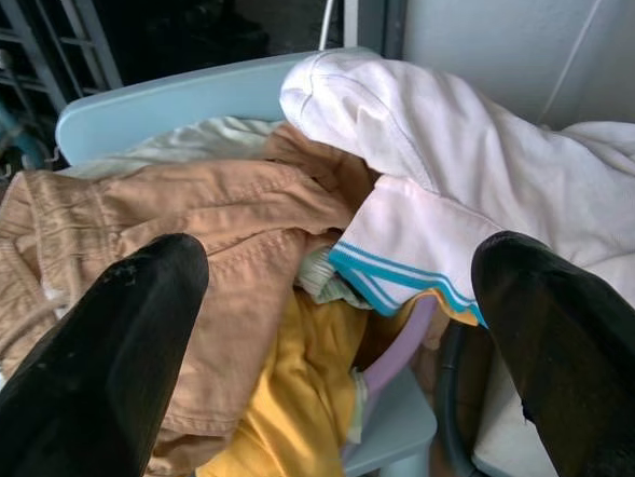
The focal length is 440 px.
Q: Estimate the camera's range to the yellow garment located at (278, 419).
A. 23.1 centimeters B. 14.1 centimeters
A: A
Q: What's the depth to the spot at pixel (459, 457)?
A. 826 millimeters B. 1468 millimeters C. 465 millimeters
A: A
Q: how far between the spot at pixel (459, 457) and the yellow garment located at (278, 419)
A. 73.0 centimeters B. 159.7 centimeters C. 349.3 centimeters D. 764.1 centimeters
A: A
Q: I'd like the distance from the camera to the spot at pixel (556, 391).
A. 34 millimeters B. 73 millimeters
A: B
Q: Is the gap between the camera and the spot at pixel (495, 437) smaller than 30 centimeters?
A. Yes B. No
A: B
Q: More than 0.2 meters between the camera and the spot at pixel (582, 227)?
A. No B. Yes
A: B
